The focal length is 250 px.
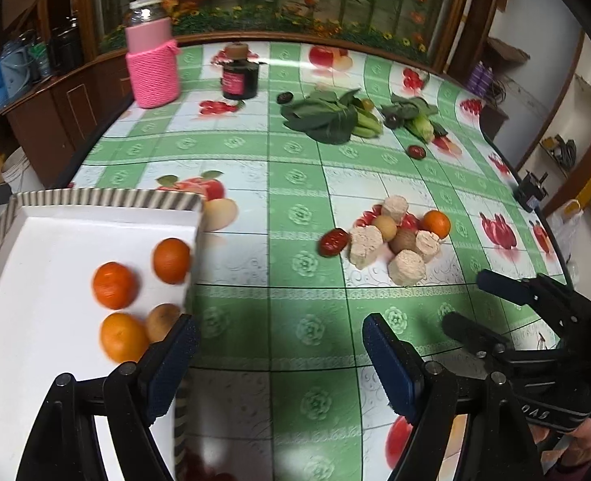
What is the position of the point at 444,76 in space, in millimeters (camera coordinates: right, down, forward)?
(886, -959, 1036)

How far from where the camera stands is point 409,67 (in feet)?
1.345

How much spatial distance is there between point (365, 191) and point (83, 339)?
0.286 meters

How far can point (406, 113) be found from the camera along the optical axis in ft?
1.111

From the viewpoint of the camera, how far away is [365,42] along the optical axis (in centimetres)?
93.1

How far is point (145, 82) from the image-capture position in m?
0.267

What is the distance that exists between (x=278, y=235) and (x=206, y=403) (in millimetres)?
138

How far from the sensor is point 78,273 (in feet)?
0.470

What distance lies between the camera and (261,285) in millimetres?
178

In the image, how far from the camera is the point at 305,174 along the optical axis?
25.1 centimetres

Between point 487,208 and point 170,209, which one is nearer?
point 170,209

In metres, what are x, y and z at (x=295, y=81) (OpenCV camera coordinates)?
(0.005, -0.304, 0.410)

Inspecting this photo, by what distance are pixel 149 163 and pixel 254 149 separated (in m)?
0.121

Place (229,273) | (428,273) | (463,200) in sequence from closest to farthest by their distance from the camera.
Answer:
(229,273) → (428,273) → (463,200)

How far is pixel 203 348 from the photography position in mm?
145

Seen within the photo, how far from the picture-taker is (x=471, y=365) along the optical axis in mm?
159

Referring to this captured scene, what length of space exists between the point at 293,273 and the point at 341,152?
0.565 feet

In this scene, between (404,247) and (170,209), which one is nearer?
(170,209)

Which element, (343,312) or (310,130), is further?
(310,130)

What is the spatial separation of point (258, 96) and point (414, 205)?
0.948 feet

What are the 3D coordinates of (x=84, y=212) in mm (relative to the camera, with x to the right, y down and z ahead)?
(-185, -27, 163)

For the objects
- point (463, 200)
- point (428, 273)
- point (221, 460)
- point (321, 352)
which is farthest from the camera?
point (463, 200)

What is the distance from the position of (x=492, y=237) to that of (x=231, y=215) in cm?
32.3
